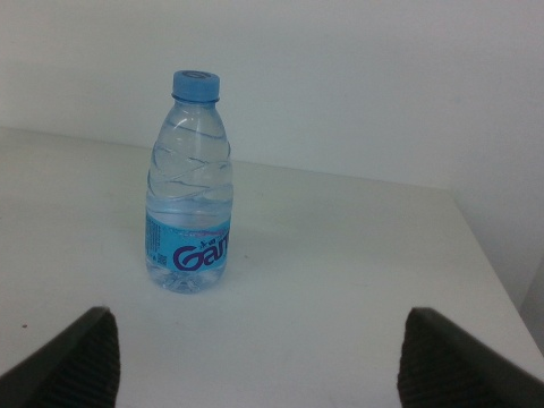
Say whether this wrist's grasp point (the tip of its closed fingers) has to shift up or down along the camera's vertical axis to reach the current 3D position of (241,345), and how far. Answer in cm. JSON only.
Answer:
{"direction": "down", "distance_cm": 7.0}

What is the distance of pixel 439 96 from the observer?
624mm

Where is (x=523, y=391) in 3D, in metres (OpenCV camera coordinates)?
(0.039, 0.029, 0.082)

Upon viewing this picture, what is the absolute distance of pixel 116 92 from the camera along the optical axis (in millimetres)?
635

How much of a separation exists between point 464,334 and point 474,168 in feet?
1.99

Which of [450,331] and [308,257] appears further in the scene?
[308,257]

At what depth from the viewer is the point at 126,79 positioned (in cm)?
62.7

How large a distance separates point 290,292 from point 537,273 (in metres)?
0.44

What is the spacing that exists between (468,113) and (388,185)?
4.95 inches

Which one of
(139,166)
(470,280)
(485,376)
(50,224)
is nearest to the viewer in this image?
(485,376)

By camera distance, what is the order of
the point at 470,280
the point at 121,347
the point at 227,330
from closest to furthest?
1. the point at 121,347
2. the point at 227,330
3. the point at 470,280

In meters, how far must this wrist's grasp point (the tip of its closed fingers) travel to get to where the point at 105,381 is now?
0.04

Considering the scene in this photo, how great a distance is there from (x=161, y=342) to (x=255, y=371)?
6.9cm

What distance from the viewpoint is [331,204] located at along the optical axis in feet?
1.97

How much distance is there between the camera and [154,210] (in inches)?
14.75

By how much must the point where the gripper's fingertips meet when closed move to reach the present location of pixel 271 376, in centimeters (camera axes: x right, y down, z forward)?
(0.1, 8.5, 22.9)

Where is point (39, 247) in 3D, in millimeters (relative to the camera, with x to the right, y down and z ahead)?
(-202, 38, 435)

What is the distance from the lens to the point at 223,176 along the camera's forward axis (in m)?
0.38

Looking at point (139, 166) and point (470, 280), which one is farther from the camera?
point (139, 166)

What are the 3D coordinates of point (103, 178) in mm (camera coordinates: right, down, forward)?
(-190, -29, 570)

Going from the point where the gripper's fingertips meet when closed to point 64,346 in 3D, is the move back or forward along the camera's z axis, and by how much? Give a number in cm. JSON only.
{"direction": "back", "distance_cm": 2.7}

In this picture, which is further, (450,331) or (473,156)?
(473,156)

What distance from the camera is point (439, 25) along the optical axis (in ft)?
1.93

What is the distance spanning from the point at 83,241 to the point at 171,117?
0.17m

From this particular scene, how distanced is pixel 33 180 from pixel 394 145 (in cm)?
42.9

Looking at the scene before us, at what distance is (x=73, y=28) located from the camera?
60.0 centimetres

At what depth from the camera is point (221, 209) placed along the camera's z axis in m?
0.38
